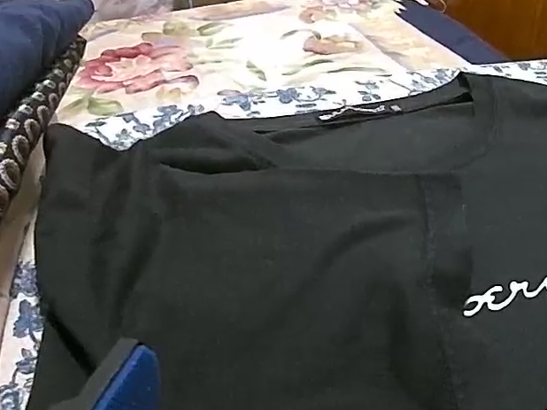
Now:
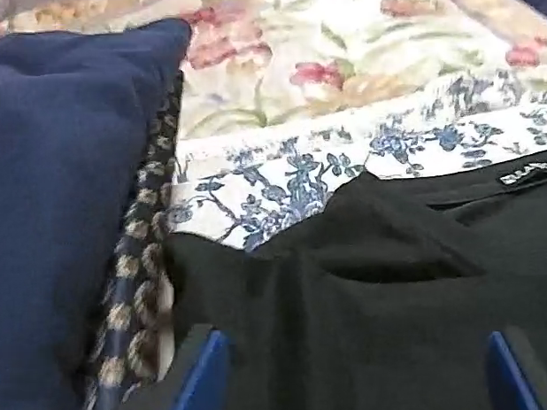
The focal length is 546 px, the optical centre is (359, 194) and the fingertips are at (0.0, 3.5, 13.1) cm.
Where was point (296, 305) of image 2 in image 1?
[126, 178]
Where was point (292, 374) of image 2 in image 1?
[113, 217]
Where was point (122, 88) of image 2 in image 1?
[28, 21]
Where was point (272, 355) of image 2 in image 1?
[104, 206]
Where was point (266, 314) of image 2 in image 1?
[107, 183]
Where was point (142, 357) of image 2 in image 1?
out of view
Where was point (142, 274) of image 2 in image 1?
[8, 153]
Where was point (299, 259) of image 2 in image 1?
[138, 151]
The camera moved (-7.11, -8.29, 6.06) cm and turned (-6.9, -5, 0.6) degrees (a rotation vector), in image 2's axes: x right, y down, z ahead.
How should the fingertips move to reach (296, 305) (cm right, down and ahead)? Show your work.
In image 1: (126, 178)
Lens distortion: large, but it mostly cancels out here
Without the rotation = (126, 178) rotated by (6.9, 5, -0.6) degrees = (178, 115)
Shift in y = 115 - 305 = -190 px
Pixels from centre = 115 - 194 = -79 px
Depth = (focal length * move down - pixels from centre * move ahead) / shift = (546 * (-8.29) - (-79) * 6.06) / (-190) = (-4526.34 - (-478.74)) / (-190) = -4047.6 / (-190) = 21.3 cm
Right of the camera = (x - centre x) * depth / focal length = (296 - 359) * 21.3 / 546 = -2.5 cm
Down from the camera = (y - centre y) * depth / focal length = (305 - 194) * 21.3 / 546 = 4.3 cm
From the fingertips = (right, down, depth) - fingertips = (-2.5, 4.3, 21.3) - (0.0, 3.5, 13.1) = (-2.5, 0.8, 8.2) cm
Would the fingertips close on that exact spot? no
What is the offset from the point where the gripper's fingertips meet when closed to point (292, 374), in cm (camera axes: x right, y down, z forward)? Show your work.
In image 1: (113, 217)
Lens distortion: large, but it mostly cancels out here
Without the rotation = (113, 217) rotated by (6.9, 5, -0.6) degrees = (168, 154)
Shift in y = 154 - 374 = -220 px
Pixels from centre = 154 - 194 = -40 px
Depth = (focal length * move down - pixels from centre * move ahead) / shift = (546 * (-8.29) - (-40) * 6.06) / (-220) = (-4526.34 - (-242.4)) / (-220) = -4283.94 / (-220) = 19.5 cm
Right of the camera ~ -2.5 cm
Down from the camera ~ 6.7 cm
From the fingertips = (right, down, depth) - fingertips = (-2.5, 6.7, 19.5) - (0.0, 3.5, 13.1) = (-2.5, 3.2, 6.4) cm
Would the fingertips close on that exact spot? no
